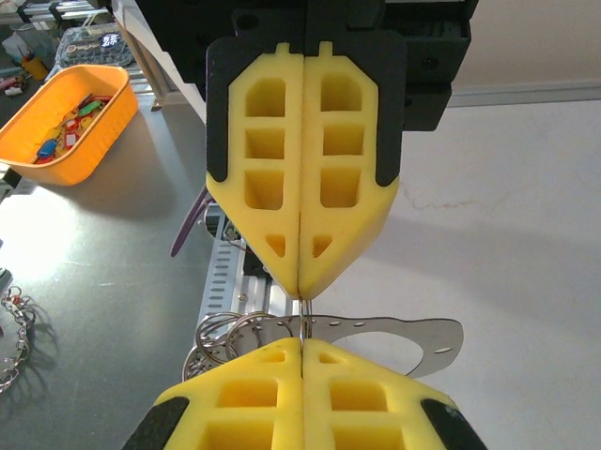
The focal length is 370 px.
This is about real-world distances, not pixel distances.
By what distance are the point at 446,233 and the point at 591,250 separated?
16.9 cm

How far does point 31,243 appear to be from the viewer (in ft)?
1.814

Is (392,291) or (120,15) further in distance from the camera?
(392,291)

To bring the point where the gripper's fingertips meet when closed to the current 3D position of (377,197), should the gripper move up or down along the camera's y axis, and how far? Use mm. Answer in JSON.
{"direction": "up", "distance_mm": 41}

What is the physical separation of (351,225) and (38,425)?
49.5cm

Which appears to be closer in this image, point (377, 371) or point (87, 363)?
point (377, 371)

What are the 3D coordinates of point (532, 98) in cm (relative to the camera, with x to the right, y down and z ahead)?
(39.8, -21.4, 62.1)

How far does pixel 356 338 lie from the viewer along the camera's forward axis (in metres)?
0.424

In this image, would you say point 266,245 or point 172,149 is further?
point 172,149

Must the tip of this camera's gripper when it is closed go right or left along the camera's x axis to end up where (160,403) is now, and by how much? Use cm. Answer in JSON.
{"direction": "left", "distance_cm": 2.5}

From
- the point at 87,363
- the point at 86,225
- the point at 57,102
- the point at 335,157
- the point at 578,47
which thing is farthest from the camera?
the point at 57,102

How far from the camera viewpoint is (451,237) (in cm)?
48.0

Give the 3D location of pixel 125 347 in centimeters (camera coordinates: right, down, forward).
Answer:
(-21.2, 15.0, 44.9)

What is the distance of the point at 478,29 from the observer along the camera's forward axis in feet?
1.970

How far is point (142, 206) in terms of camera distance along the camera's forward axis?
1.859 ft

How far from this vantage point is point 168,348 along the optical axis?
17.43 inches

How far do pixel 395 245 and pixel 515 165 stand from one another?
0.732ft

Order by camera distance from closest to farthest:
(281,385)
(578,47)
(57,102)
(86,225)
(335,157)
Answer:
1. (281,385)
2. (335,157)
3. (86,225)
4. (578,47)
5. (57,102)

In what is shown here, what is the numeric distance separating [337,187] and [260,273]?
15.41 inches

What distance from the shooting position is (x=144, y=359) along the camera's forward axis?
0.438 meters

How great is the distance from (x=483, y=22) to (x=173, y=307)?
64.3 cm

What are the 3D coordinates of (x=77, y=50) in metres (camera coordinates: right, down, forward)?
(-0.471, -0.373, 0.777)

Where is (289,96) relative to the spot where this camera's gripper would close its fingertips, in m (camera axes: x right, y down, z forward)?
(-0.004, -0.067, 0.001)

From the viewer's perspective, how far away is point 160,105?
2.284 feet

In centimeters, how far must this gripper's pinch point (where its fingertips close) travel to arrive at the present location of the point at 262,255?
2.8

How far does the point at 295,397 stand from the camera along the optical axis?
0.065 m

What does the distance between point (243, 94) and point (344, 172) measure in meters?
0.033
